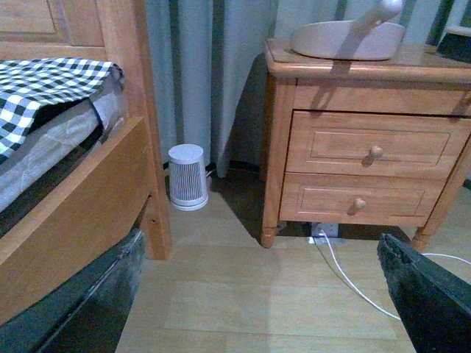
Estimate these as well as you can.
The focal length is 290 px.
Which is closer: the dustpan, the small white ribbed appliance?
dustpan

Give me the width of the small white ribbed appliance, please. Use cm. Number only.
12

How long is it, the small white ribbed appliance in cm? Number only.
23

